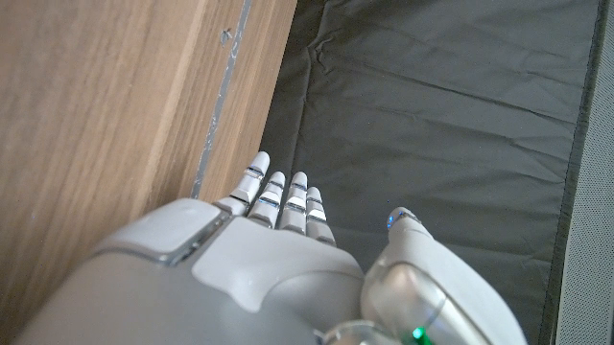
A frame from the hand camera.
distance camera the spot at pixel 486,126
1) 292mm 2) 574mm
2) 574mm
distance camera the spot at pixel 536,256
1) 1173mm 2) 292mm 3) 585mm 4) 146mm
3) 585mm
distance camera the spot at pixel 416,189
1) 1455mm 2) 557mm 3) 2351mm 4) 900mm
2) 557mm
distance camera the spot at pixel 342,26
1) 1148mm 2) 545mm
2) 545mm
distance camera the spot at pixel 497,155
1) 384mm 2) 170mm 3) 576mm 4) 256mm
3) 576mm
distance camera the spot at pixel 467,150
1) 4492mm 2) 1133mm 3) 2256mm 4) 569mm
4) 569mm
